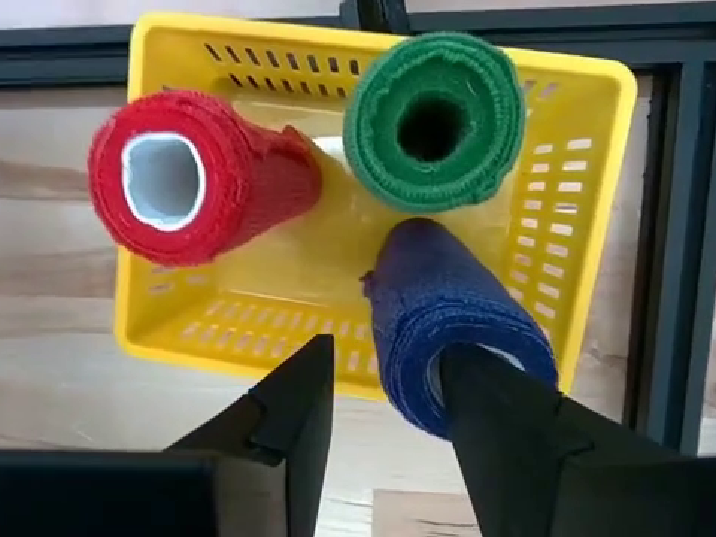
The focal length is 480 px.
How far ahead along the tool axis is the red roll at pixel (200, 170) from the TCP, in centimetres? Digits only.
1.1
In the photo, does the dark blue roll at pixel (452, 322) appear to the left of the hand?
No.
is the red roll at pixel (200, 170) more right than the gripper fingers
No.
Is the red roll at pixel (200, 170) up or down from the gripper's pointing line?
up
